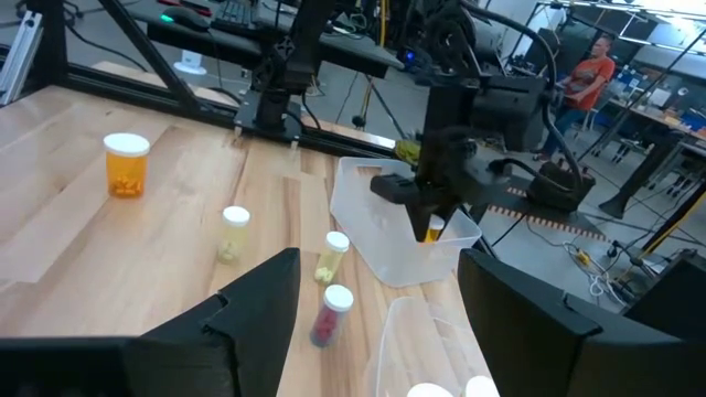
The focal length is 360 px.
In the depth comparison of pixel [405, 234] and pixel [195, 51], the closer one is pixel [405, 234].
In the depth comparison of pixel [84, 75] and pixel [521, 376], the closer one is pixel [521, 376].
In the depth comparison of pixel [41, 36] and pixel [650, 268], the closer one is pixel [41, 36].
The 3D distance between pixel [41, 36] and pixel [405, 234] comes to 62.0 cm.
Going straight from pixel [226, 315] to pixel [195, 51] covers 107.1 cm.
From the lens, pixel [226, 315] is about 6.4 cm away.
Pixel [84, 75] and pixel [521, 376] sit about 78.5 cm from each other.
